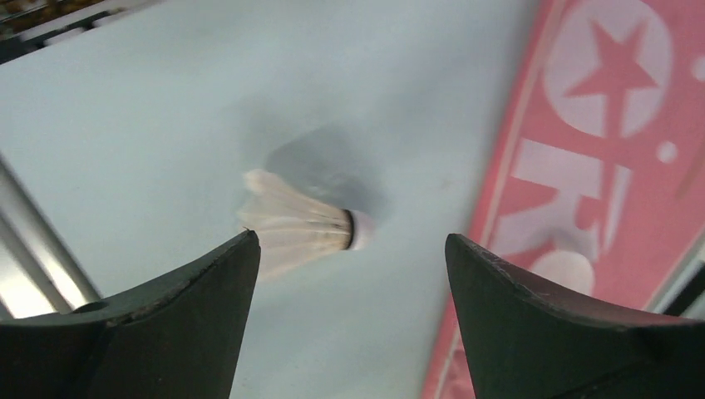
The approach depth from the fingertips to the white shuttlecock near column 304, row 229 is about 1.8 in.
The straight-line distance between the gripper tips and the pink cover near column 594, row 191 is 8.2 in.
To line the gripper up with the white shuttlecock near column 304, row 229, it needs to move 1.1 in left.
